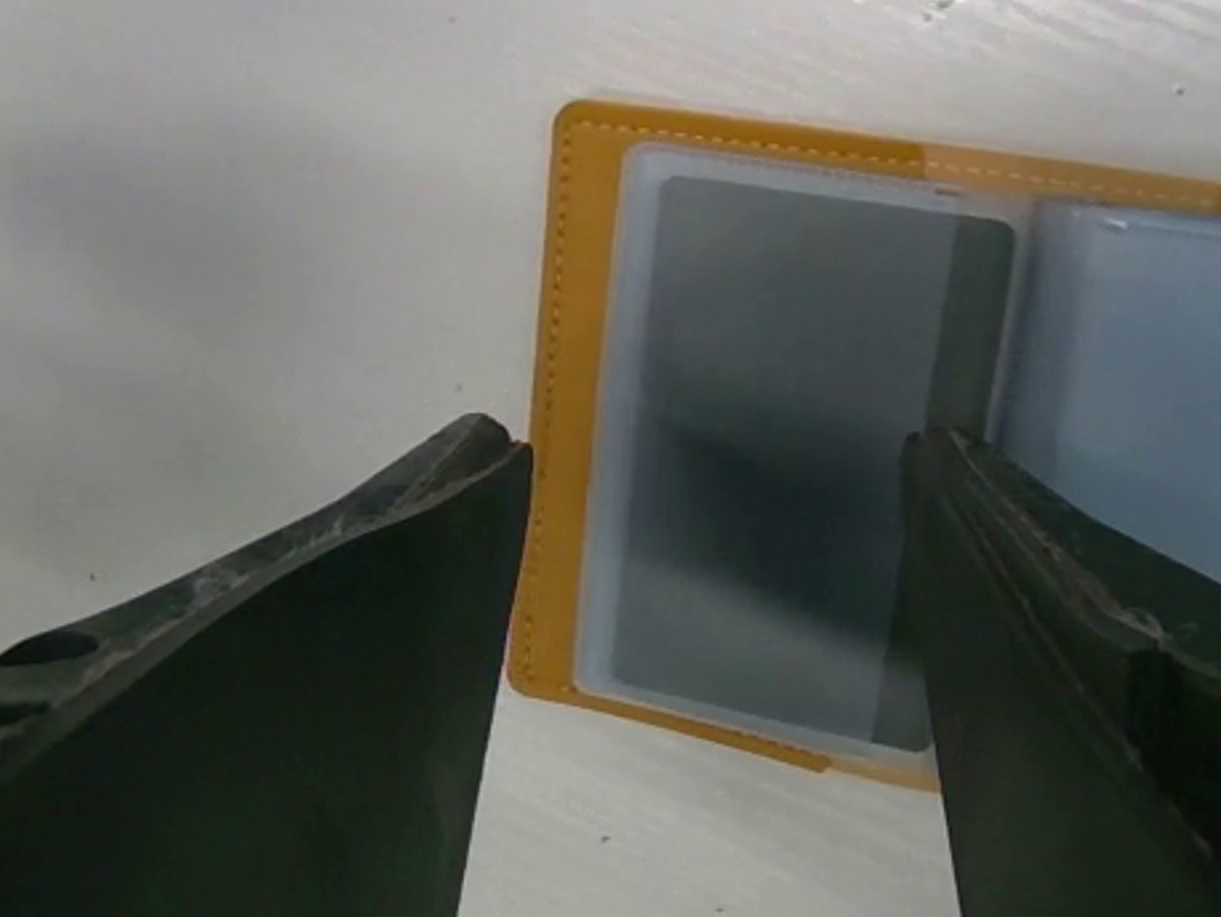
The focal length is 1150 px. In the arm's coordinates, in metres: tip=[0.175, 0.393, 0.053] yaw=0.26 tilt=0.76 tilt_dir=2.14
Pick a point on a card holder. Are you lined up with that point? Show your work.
Card holder: at (809, 286)
Where the gripper would land, going straight down: (775, 389)
Gap right in the image: about 0.006 m
Gap up in the image: about 0.017 m
Image right, in the arm's axes = (cos(yaw), sin(yaw)) = (cos(0.26), sin(0.26)) = (0.966, 0.257)
Image up, in the arm's axes = (-sin(yaw), cos(yaw)) = (-0.257, 0.966)
Move = gap right * image right + gap up * image up = 0.006 * (0.966, 0.257) + 0.017 * (-0.257, 0.966) = (0.001, 0.018) m
Goal = tip + move = (0.175, 0.393) + (0.001, 0.018) = (0.176, 0.411) m
Length of the move = sqrt(0.001^2 + 0.018^2) = 0.018 m
Lined up (within 0.02 m)? 0.018 < 0.02, so yes
